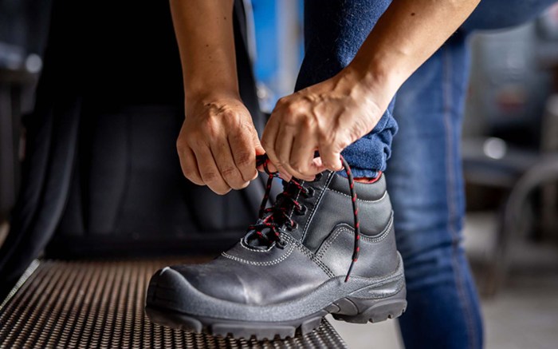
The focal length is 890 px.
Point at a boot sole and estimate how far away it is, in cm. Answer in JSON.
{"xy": [286, 328], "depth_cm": 97.4}
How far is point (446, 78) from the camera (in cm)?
132.8
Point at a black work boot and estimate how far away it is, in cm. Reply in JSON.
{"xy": [294, 267], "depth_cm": 100.5}
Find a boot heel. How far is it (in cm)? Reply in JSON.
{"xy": [371, 309], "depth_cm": 105.3}
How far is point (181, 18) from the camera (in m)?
1.132
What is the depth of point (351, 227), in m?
1.052
